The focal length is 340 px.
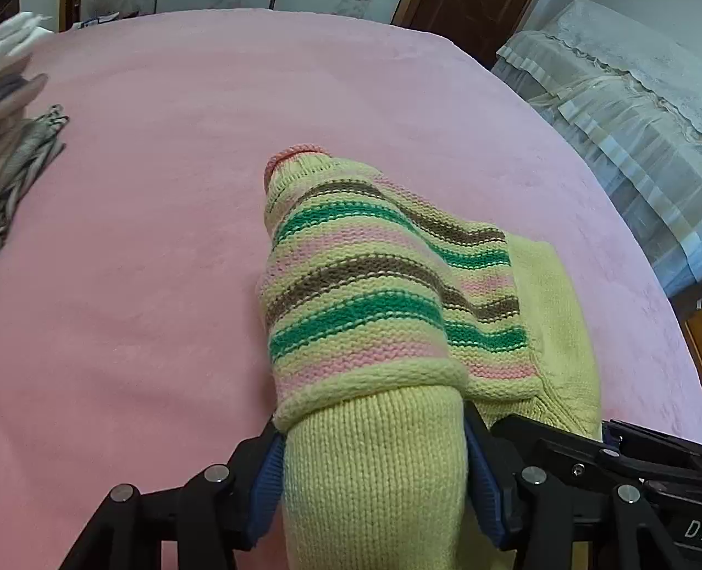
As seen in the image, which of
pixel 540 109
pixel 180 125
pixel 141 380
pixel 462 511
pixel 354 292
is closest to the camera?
pixel 462 511

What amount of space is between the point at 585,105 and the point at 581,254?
108.6 cm

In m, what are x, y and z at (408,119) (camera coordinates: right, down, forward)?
(0.078, -0.239, 0.436)

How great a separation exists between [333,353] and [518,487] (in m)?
0.06

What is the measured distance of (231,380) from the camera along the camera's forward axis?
0.571 feet

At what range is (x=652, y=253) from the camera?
767 millimetres

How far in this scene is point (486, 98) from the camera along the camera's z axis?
0.63 m

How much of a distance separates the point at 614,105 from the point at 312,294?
139.4 cm

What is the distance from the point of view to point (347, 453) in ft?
0.26

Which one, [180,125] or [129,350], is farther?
[180,125]

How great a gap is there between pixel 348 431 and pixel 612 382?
12.05 inches

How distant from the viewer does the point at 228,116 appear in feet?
1.15

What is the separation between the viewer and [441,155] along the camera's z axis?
38.7 centimetres

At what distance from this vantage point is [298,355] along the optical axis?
10.1cm

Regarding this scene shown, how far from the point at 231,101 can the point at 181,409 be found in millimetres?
382

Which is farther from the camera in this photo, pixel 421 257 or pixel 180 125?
pixel 180 125

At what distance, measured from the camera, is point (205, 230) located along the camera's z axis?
0.24 metres

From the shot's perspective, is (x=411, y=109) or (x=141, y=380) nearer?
(x=141, y=380)

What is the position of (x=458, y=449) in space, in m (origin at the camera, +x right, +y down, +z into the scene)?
(0.030, 0.045, 0.082)

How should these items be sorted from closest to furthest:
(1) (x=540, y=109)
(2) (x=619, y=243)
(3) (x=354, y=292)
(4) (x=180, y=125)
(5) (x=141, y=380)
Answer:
(3) (x=354, y=292) → (5) (x=141, y=380) → (4) (x=180, y=125) → (2) (x=619, y=243) → (1) (x=540, y=109)

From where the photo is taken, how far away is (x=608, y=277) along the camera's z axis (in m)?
0.34

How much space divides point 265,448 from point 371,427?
0.03 m

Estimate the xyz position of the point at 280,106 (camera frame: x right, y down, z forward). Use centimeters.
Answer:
(-9.2, -22.9, 38.4)
